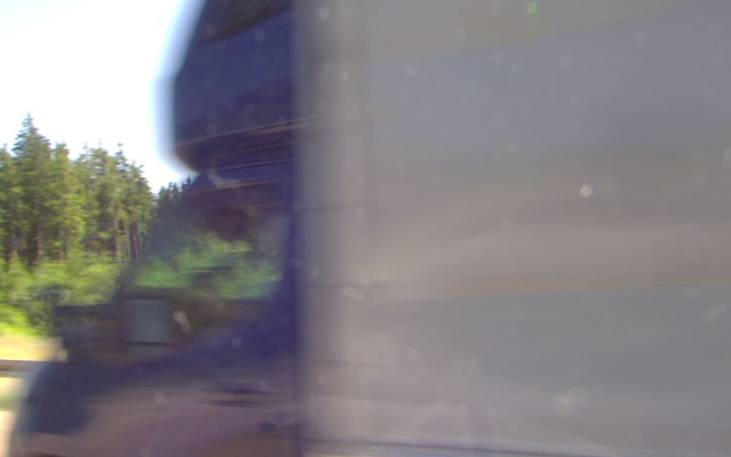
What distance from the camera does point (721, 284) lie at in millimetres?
2210

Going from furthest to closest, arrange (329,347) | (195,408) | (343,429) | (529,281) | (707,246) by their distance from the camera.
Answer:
(195,408) > (329,347) > (343,429) > (529,281) > (707,246)

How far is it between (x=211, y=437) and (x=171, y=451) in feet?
0.88

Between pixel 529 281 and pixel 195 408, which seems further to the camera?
pixel 195 408

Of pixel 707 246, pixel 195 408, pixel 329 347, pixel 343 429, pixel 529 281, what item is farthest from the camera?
pixel 195 408

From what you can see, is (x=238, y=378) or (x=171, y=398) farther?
(x=171, y=398)

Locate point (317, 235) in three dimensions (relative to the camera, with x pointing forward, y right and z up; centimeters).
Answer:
(310, -19, -3)

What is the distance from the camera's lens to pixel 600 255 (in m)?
2.33

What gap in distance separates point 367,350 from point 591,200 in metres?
1.03

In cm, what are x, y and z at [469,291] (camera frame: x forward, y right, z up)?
(284, 38, -22)

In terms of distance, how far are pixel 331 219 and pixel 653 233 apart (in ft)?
4.07

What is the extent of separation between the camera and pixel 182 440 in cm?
325

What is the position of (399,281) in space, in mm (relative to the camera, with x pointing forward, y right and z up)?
(4495, 194, -298)

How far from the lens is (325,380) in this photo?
3019 mm

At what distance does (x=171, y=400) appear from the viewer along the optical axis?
3289mm

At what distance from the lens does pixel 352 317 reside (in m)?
2.94

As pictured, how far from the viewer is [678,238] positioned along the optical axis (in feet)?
7.34

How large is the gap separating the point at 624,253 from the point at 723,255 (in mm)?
249

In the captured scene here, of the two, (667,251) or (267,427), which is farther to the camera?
(267,427)

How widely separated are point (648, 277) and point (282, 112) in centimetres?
161

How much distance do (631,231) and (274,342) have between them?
1.37 m

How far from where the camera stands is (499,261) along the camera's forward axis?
2.71 metres

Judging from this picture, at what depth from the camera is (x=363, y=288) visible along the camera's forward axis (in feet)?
9.96
